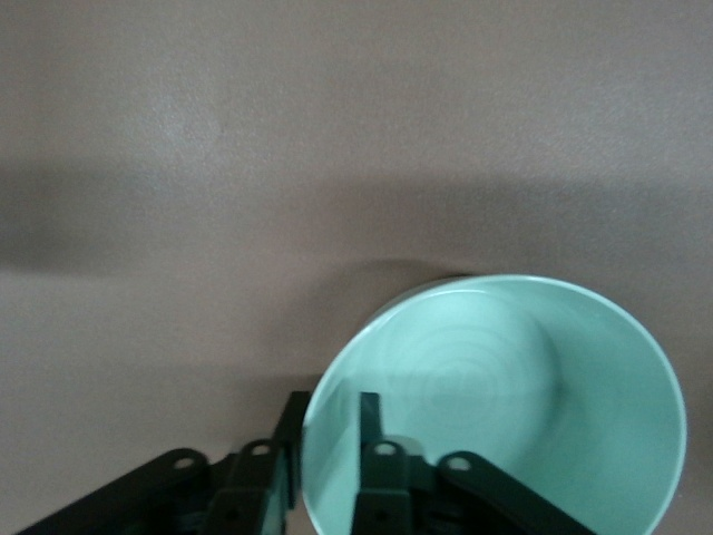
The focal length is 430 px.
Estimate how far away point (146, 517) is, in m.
0.096
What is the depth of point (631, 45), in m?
0.149
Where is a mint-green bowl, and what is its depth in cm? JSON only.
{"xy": [526, 372], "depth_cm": 17.1}
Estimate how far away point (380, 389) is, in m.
0.173
